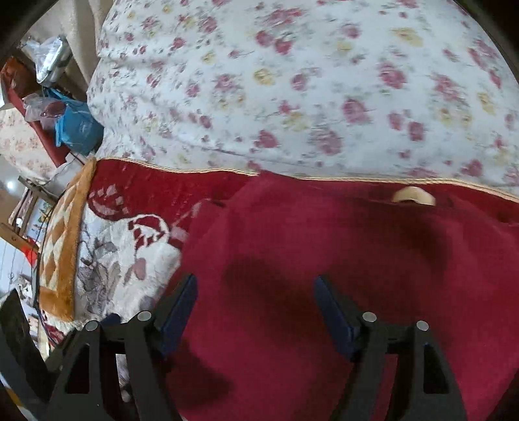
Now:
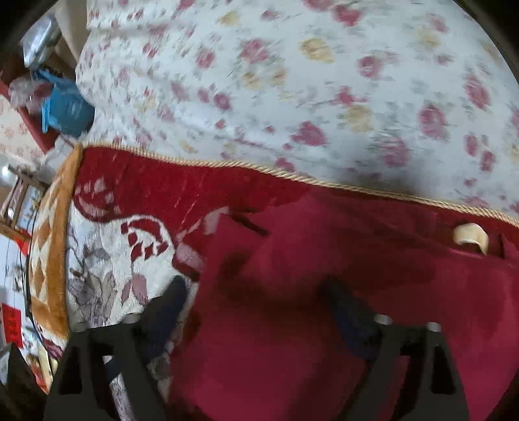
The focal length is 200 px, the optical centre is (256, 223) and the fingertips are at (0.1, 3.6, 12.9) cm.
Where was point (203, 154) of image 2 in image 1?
[195, 164]
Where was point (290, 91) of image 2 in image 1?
[249, 110]
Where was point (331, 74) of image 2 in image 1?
[274, 93]
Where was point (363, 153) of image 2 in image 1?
[305, 147]
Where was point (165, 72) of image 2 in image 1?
[164, 99]
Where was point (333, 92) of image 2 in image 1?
[277, 106]
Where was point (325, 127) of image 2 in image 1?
[275, 132]
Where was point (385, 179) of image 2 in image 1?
[328, 165]
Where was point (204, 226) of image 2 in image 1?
[191, 212]
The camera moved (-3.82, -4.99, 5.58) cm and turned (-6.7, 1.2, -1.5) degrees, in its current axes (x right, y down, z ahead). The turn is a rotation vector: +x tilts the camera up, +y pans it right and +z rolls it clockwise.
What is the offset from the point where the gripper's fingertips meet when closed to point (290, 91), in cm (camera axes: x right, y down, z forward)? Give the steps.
In image 1: (249, 110)
Lens distortion: too large to triangulate
Depth by eye ≈ 14.4 cm
Right of the camera ≈ 3.0 cm
Down from the camera ≈ -11.4 cm
Offset = (right, down, depth) - fingertips = (3.0, -11.4, 14.4) - (0.1, 3.6, 12.9) = (2.9, -15.0, 1.5) cm
Would the fingertips close on that exact spot? no
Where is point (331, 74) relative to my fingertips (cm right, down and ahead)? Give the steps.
In image 1: (274, 93)
Lens distortion: too large to triangulate
Depth by eye ≈ 11.7 cm
Right of the camera ≈ 6.0 cm
Down from the camera ≈ -11.8 cm
Offset = (right, down, depth) - fingertips = (6.0, -11.8, 11.7) - (0.1, 3.6, 12.9) = (5.9, -15.4, -1.2) cm
Would the fingertips close on that exact spot? no
